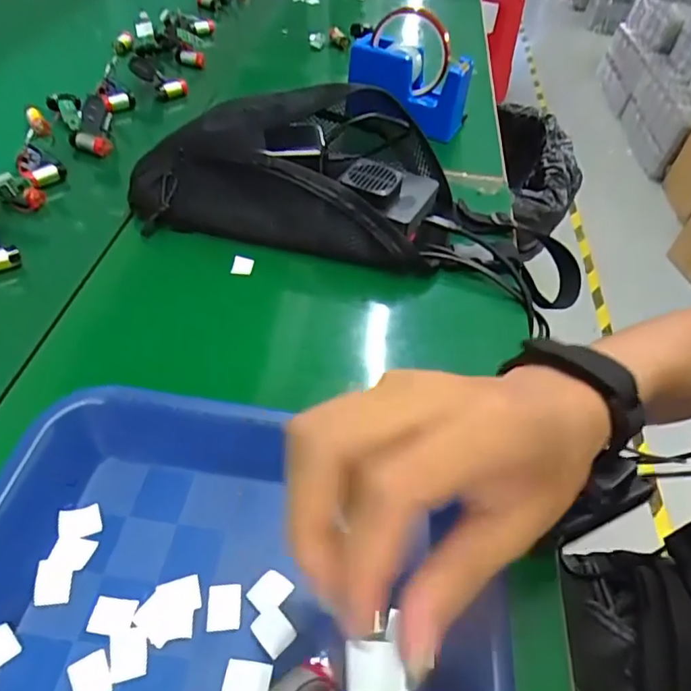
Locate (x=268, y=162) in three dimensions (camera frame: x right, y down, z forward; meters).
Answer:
(-0.062, -0.146, 0.431)

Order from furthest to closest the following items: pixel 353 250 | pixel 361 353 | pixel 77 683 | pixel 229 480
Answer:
pixel 353 250, pixel 361 353, pixel 229 480, pixel 77 683

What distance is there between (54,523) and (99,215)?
0.959 ft

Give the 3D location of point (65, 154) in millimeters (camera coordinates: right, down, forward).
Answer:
(-279, -190, 535)

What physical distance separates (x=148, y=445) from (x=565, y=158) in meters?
1.000

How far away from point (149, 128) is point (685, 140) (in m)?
2.233

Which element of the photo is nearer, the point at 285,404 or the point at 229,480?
the point at 229,480

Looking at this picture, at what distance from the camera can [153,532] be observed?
0.287m

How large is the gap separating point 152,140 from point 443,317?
1.436 feet

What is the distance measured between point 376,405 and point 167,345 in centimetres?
37.2

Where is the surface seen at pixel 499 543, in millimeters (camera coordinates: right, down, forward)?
(50, 64, 175)

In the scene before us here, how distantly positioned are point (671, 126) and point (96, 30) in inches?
86.46

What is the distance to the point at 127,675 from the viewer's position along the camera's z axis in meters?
0.240

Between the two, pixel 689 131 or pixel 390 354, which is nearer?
pixel 390 354

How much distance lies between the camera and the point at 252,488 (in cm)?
30.7

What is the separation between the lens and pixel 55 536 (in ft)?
0.908

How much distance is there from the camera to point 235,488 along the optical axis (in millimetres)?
306

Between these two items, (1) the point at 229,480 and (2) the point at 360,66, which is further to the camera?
(2) the point at 360,66

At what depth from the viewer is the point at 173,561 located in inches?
10.85

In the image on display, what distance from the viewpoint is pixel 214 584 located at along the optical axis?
0.883 feet

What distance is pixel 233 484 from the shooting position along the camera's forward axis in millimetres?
308

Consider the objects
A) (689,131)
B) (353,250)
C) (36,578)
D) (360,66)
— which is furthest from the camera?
(689,131)

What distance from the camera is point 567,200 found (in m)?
0.983
